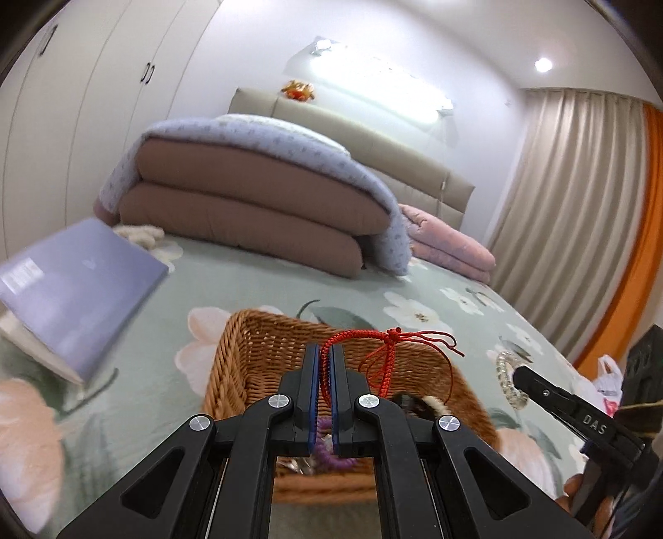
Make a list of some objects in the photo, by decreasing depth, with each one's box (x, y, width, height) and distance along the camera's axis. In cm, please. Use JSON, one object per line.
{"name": "orange plush toy", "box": [281, 80, 34, 22], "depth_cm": 133.2}
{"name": "folded pink blanket", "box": [411, 240, 79, 44], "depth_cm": 125.4}
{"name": "folded pink blanket", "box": [399, 204, 97, 68], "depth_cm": 119.2}
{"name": "folded brown quilt", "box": [119, 182, 244, 96], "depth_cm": 49.9}
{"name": "folded brown quilt", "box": [136, 138, 254, 98], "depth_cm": 48.5}
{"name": "brown wicker basket", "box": [203, 310, 295, 194], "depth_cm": 26.3}

